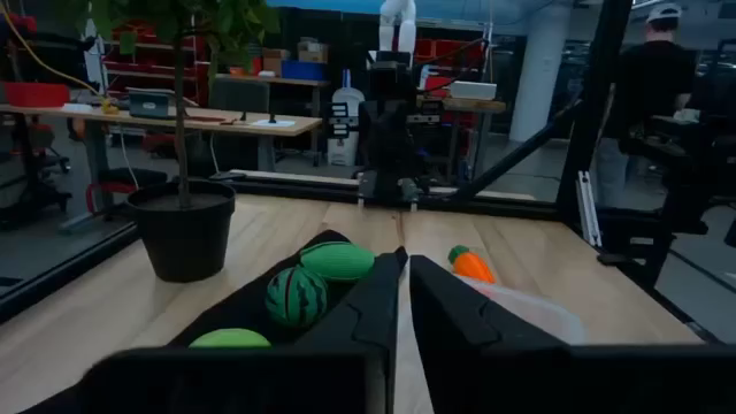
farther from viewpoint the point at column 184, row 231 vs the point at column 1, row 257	point at column 1, row 257
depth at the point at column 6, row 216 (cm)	253.9
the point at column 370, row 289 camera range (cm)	8.1
